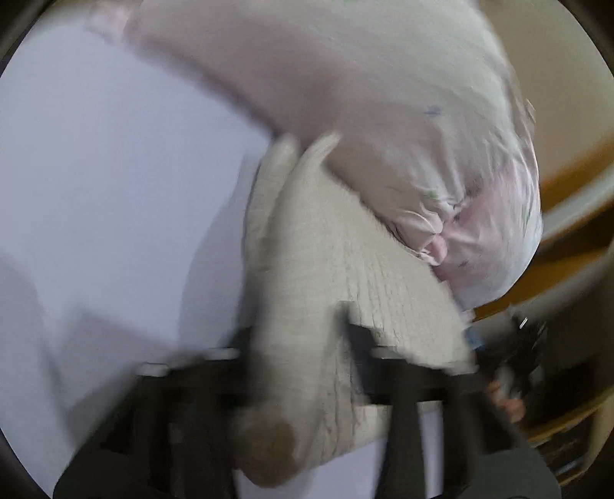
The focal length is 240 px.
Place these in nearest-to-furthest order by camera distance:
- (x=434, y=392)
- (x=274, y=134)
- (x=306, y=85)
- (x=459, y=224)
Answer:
(x=434, y=392), (x=306, y=85), (x=274, y=134), (x=459, y=224)

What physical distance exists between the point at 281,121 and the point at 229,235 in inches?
5.12

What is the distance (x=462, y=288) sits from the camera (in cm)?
49.1

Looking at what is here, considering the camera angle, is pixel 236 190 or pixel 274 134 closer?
pixel 236 190

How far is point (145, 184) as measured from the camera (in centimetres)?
8.3

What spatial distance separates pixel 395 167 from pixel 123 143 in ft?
0.755

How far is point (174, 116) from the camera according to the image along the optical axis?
0.108 metres

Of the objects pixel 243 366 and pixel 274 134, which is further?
pixel 274 134

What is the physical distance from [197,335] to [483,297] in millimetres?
712

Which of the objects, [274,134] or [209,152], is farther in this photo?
[274,134]

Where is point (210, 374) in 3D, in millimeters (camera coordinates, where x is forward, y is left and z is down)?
(62, 30, 38)

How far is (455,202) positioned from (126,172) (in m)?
0.384

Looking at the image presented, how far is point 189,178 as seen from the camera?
0.337 feet

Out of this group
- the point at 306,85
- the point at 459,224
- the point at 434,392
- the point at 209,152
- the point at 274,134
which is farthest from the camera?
the point at 459,224

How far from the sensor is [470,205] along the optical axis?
33.8 centimetres

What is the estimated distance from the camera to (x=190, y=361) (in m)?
0.072

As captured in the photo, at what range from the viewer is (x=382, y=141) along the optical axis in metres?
0.195

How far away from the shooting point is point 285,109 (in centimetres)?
17.3

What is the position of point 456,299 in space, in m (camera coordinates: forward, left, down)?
(0.551, -0.418, 0.135)

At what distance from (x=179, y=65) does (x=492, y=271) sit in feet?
2.094

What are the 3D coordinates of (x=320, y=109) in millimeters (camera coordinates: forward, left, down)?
(172, -13, -117)

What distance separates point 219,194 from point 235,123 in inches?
2.77

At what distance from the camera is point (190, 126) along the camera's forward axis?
0.114m
